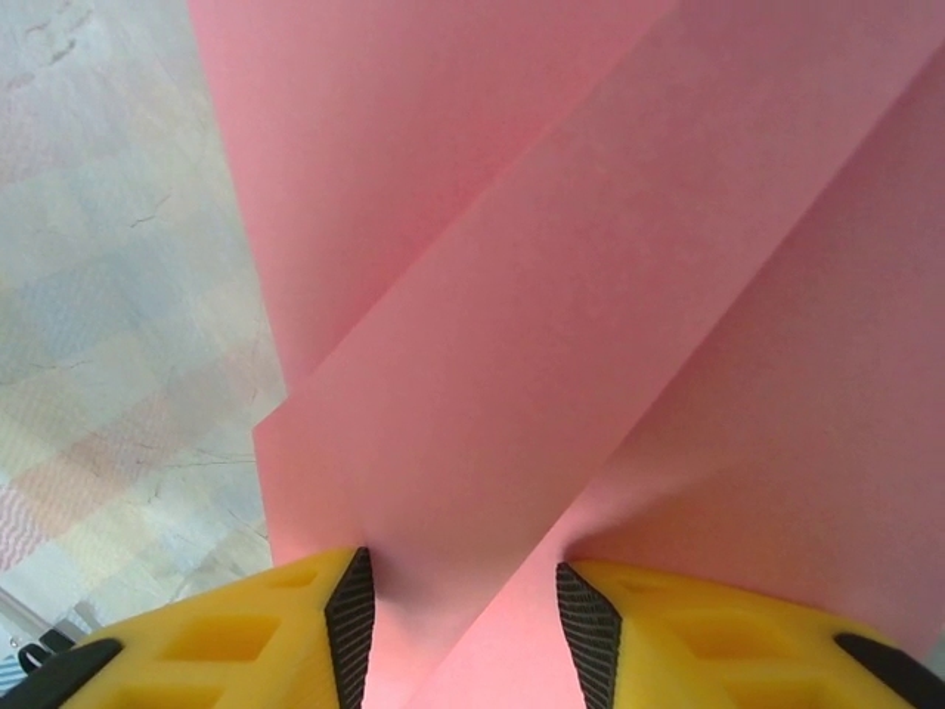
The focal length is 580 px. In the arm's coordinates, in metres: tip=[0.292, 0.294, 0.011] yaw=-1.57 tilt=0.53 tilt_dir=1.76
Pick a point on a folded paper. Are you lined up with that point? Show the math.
Folded paper: pixel (591, 294)
Going straight down, the gripper lands at: (474, 575)
Gap right in the picture ~ 0.014 m
Gap up in the picture ~ 0.051 m
Picture right, in the arm's axes = (cos(yaw), sin(yaw)) = (cos(-1.57), sin(-1.57)) = (0.001, -1.000)
Picture up, in the arm's axes = (-sin(yaw), cos(yaw)) = (1.000, 0.001)
Move = gap right * picture right + gap up * picture up = 0.014 * (0.001, -1.000) + 0.051 * (1.000, 0.001) = (0.051, -0.014) m
Target = tip + move = (0.292, 0.294) + (0.051, -0.014) = (0.343, 0.280) m
Length of the move = sqrt(0.051**2 + (-0.014)**2) = 0.053 m
Lined up (within 0.02 m)? 0.053 >= 0.02, so no
